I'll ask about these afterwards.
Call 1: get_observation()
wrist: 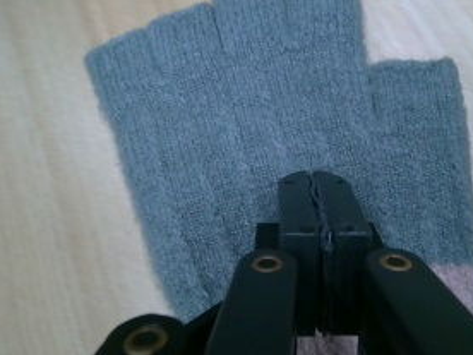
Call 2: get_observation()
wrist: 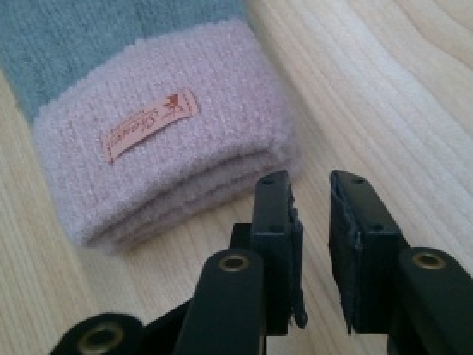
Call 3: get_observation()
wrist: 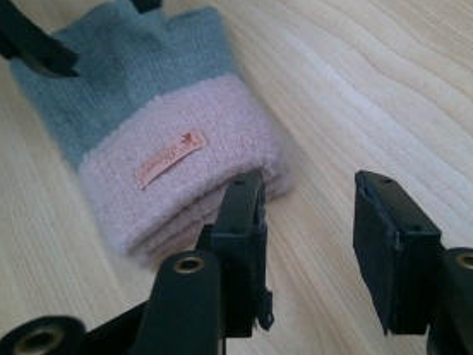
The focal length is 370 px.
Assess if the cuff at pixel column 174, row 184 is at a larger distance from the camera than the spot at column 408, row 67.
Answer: no
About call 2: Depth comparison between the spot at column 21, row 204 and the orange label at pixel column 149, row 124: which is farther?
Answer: the spot at column 21, row 204
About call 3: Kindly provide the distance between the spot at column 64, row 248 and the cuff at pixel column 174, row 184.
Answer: 7.7 centimetres
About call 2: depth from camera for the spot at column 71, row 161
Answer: 11.9 centimetres
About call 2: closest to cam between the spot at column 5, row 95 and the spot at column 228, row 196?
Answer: the spot at column 228, row 196
